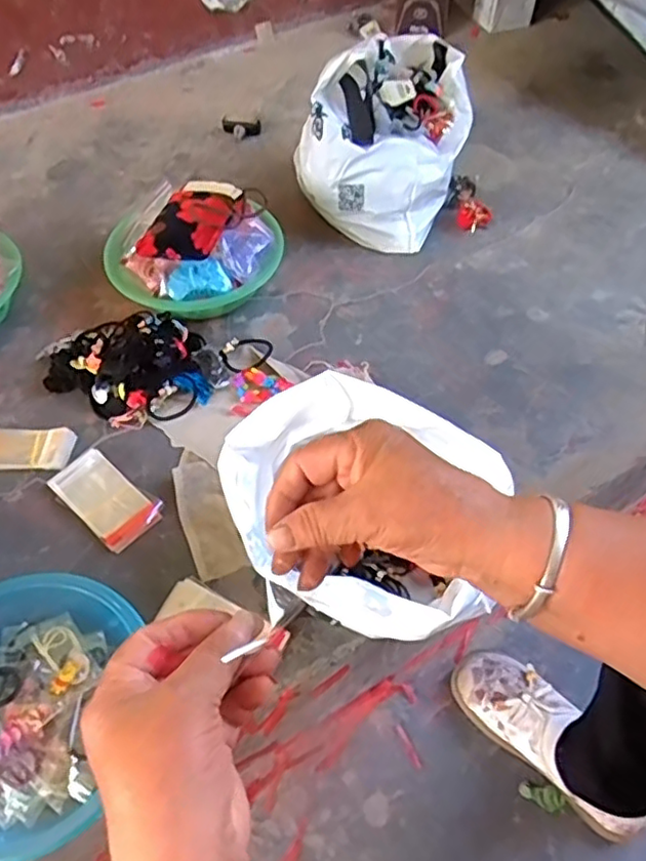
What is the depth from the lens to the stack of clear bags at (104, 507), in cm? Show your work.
Edge pixels: (72, 462), (142, 535)
Real size across the view ≈ 11.4 cm
Size in pixels = √((142 − 72)² + (535 − 462)²) = 101 px
Focal length ≈ 650 px
Distance = focal length × real size ÷ size in pixels = 650 × 11.4 ÷ 101 = 73.4 cm
